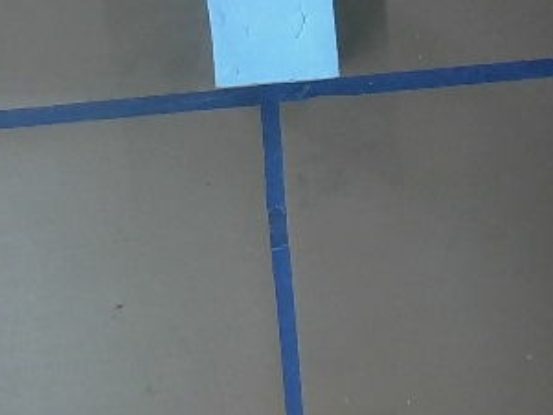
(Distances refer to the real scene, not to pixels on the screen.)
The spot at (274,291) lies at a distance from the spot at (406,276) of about 7.5 centimetres.
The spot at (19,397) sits 48.6 centimetres from the camera.
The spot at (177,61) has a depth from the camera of 46.1 centimetres.
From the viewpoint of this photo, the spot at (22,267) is 47.4 centimetres away.
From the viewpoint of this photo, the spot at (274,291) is 48.0 centimetres away.
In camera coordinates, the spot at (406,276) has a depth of 48.0 centimetres.
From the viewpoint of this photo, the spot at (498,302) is 48.3 centimetres away.
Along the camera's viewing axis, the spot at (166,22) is 45.8 centimetres out.
